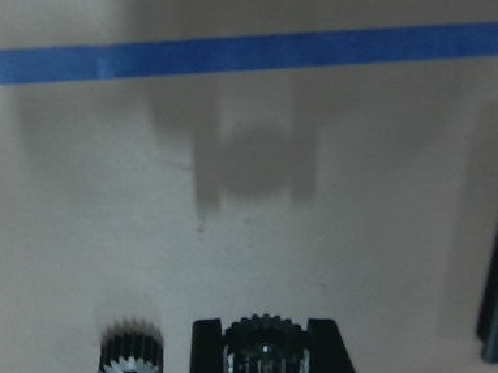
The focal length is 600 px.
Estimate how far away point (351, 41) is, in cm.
16.7
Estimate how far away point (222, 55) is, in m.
0.166
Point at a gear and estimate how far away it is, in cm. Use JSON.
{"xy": [267, 354], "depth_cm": 14.0}
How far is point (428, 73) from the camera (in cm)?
17.2
